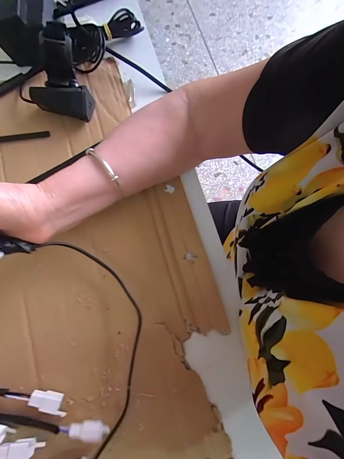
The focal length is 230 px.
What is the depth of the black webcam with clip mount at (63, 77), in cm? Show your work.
Edges: (60, 22), (60, 115)
Physical span ≈ 11.7 cm
Apparent span = 115 - 22 = 93 px
Depth = focal length × physical span / apparent span = 230 × 11.7 / 93 = 28.9 cm
